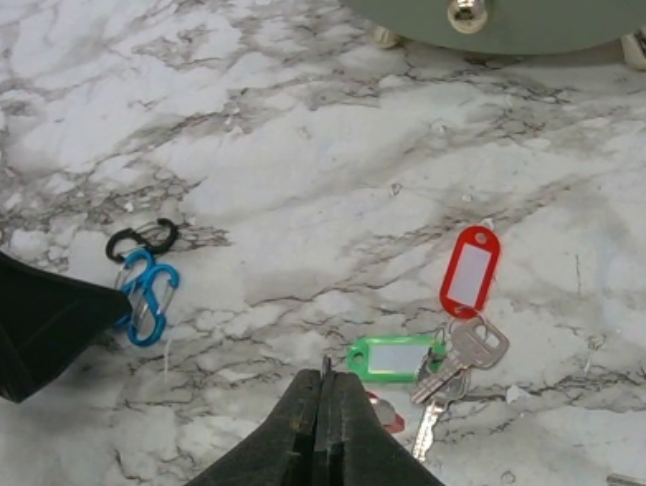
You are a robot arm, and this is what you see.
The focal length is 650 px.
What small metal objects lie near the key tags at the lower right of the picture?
keys
For this image, is the green tag at [390, 356] less than 26 in away from the camera?
yes
Are the camera and the spot at pixel [76, 255] less than 40 in apart?
yes
How far does the spot at pixel [220, 265] lie from the point of view of this shot?
approximately 15.2 in
How far apart, point to point, are the red tag at [473, 266] and the green tag at [390, 356]?
approximately 2.3 in
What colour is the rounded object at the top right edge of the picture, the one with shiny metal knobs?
greyish green
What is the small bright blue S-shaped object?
a carabiner clip
